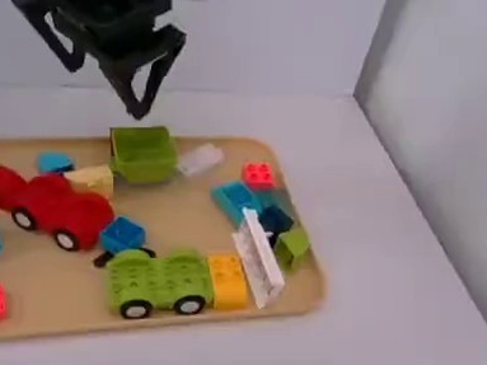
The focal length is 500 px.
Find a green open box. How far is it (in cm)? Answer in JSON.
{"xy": [143, 154], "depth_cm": 55.5}
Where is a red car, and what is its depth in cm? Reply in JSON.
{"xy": [61, 211], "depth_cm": 48.3}
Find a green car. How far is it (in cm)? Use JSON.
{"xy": [159, 285], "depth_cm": 45.2}
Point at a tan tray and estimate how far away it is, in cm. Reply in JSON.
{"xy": [80, 326], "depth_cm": 43.2}
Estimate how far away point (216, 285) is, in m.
0.468
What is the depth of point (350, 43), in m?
0.731
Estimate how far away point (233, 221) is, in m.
0.549
